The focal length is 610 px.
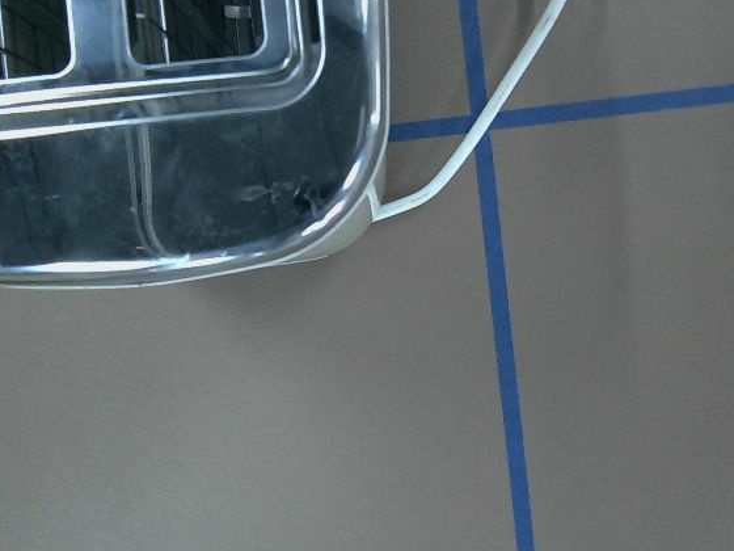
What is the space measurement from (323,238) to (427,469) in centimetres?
22.2

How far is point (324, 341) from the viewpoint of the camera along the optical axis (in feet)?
1.145

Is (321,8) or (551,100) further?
(551,100)

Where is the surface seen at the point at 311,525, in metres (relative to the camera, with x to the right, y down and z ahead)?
(-0.032, 0.145, 0.354)

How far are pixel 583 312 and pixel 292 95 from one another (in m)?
0.241

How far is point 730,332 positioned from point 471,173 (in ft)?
0.561

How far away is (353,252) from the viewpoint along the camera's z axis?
0.346 meters

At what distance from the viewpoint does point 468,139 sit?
32.9 cm

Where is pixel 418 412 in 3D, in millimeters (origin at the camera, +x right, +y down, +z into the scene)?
(30, 78, 349)

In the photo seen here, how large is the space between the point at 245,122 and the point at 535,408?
25.4 cm

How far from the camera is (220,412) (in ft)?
1.157

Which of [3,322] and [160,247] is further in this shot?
[3,322]

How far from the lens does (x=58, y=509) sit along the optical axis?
1.175 ft

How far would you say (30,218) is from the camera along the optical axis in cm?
16.5

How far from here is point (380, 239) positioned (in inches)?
13.60

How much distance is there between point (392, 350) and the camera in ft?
1.142

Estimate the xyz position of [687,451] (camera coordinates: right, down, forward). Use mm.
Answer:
(182, 100, 346)

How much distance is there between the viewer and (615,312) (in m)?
0.343

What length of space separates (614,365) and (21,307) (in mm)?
342

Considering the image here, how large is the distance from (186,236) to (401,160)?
197mm

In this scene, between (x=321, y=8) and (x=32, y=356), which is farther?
(x=32, y=356)
